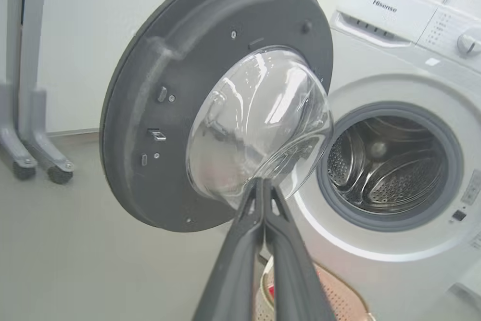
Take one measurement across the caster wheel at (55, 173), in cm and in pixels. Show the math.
Physical size ≈ 5.9 cm
Edge pixels: (47, 171), (70, 179)
Size in the image = √((70 - 47)² + (179 - 171)²) = 24 px
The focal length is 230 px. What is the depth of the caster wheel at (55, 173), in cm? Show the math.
Distance = focal length × physical size / size in the image = 230 × 5.9 / 24 = 56.5 cm
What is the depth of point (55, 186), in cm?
56.6
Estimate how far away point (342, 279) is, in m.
0.675
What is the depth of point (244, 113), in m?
0.299
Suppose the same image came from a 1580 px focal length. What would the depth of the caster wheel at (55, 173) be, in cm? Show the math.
Distance = focal length × physical size / size in the image = 1580 × 5.9 / 24 = 388.4 cm
